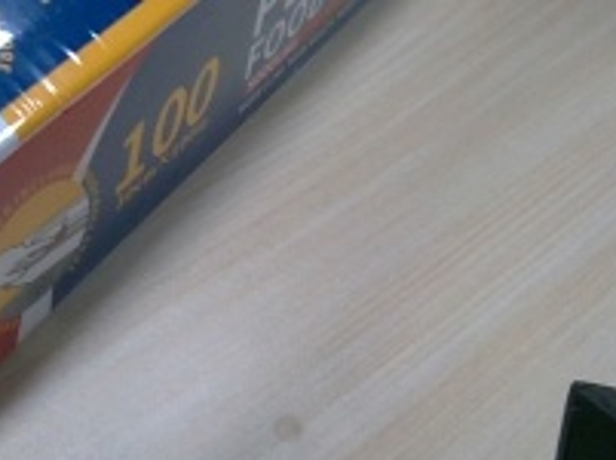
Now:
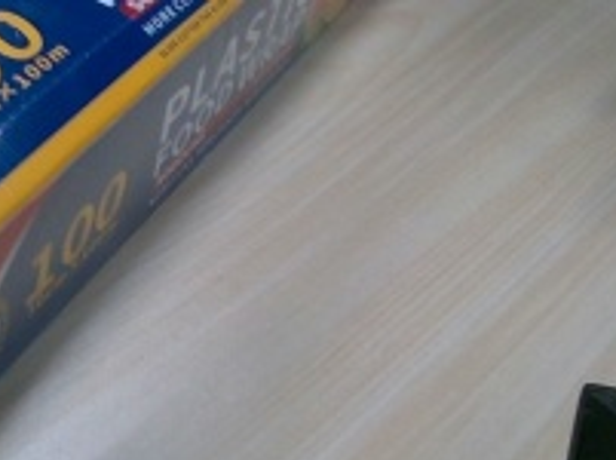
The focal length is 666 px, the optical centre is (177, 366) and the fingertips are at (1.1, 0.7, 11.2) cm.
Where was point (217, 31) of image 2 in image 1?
out of view
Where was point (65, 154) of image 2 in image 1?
[161, 17]
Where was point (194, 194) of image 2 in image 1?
[284, 108]
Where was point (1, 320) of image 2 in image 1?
[91, 202]
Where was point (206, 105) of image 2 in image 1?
[300, 5]
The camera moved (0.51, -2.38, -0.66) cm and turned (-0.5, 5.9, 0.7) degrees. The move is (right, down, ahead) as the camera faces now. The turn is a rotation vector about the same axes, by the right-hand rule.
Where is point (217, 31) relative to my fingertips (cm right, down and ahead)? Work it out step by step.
Match in image 1: out of view, so can't triangulate
Depth ≈ 15.3 cm
Right of the camera = (x - centre x) × depth / focal length = (217 - 177) × 15.3 / 666 = 0.9 cm
Down from the camera = (y - centre y) × depth / focal length = (31 - 366) × 15.3 / 666 = -7.7 cm
Offset = (right, down, depth) - fingertips = (0.9, -7.7, 15.3) - (1.1, 0.7, 11.2) = (-0.2, -8.4, 4.1) cm
Is that point where the fingertips would close? no
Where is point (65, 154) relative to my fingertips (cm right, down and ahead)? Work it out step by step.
Match in image 1: (161, 17)
Lens distortion: small
Corrected for the turn = (161, 17) rotated by (0.5, -5.9, -0.7) degrees = (87, 7)
Disparity in y = 7 - 154 = -147 px
Pixels from centre = 7 - 366 = -359 px
Depth = (focal length × move down - pixels from centre × move ahead) / disparity = (666 × (-2.38) - (-359) × (-0.66)) / (-147) = (-1585.08 - 236.94) / (-147) = -1822.02 / (-147) = 12.4 cm
Right of the camera = (x - centre x) × depth / focal length = (65 - 177) × 12.4 / 666 = -2.1 cm
Down from the camera = (y - centre y) × depth / focal length = (154 - 366) × 12.4 / 666 = -3.9 cm
Offset = (right, down, depth) - fingertips = (-2.1, -3.9, 12.4) - (1.1, 0.7, 11.2) = (-3.2, -4.6, 1.2) cm
Is that point where the fingertips would close? no
